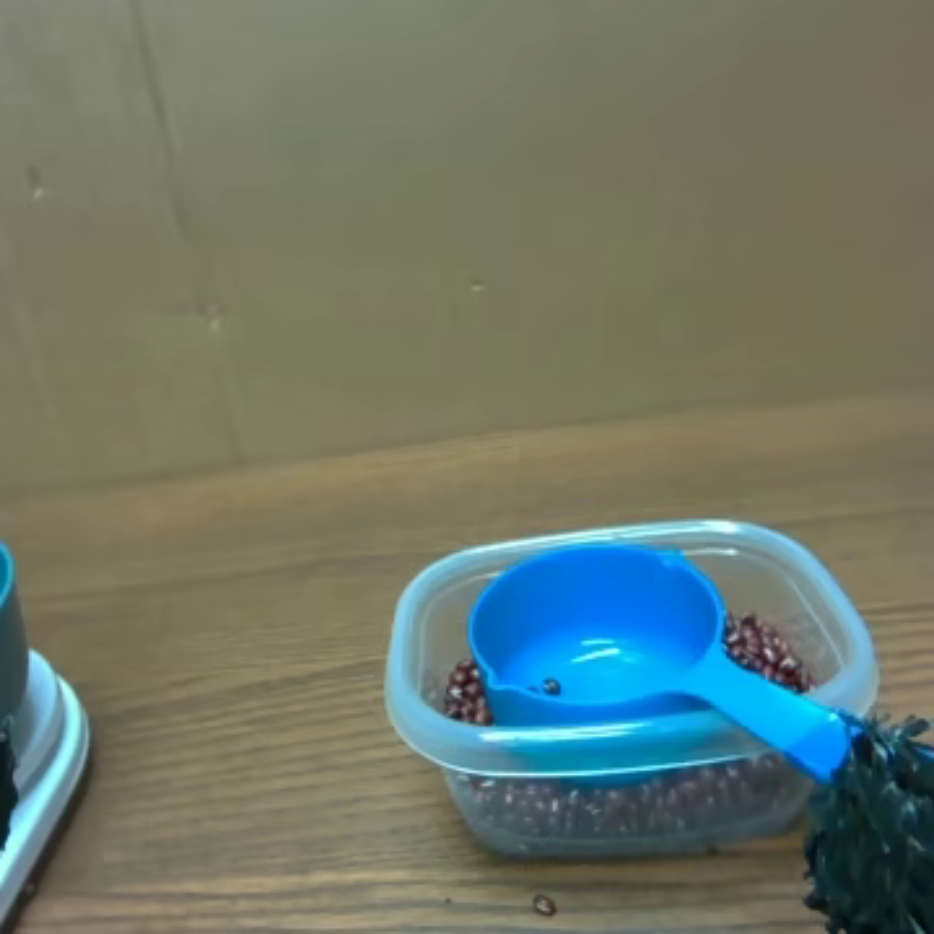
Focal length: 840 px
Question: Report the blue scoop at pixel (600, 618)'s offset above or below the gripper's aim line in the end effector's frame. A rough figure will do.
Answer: Down 12cm.

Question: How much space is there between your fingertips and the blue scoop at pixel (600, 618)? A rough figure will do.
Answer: 25cm.

